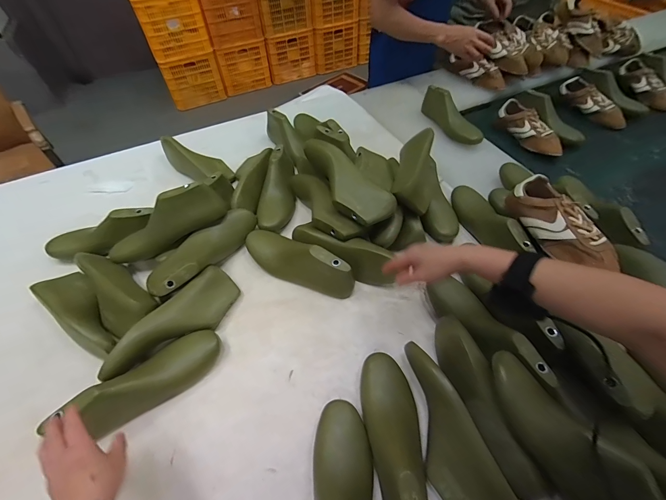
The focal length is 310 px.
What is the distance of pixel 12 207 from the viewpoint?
835 mm

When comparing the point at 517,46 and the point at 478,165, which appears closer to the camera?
the point at 478,165

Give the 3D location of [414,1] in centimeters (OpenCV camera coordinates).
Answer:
(26.4, -80.6, 100.6)

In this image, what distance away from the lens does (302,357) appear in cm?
55.7

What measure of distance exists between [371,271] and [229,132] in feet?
2.18

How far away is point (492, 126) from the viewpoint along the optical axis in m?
1.06

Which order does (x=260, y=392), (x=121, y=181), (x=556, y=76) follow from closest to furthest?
(x=260, y=392), (x=121, y=181), (x=556, y=76)

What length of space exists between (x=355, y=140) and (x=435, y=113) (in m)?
0.28

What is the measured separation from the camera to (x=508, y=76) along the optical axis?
1149mm

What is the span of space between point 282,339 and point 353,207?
0.28 m

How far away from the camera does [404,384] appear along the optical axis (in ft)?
1.65

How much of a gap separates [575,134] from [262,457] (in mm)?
1257

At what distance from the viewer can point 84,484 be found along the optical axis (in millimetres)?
327

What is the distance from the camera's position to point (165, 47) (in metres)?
2.23

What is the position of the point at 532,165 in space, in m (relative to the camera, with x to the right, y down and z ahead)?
(0.578, -0.245, 0.902)

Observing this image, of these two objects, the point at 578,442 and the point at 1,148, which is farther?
the point at 1,148

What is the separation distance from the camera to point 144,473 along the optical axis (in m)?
0.46

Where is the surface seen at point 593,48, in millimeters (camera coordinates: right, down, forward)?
(1029, -797, 1228)

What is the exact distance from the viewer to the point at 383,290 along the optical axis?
0.63 meters

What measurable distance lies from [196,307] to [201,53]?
8.371 feet

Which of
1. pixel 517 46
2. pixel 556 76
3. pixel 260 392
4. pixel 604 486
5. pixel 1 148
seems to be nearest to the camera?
pixel 604 486

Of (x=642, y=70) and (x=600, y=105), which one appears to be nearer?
(x=600, y=105)

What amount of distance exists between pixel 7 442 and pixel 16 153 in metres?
1.61
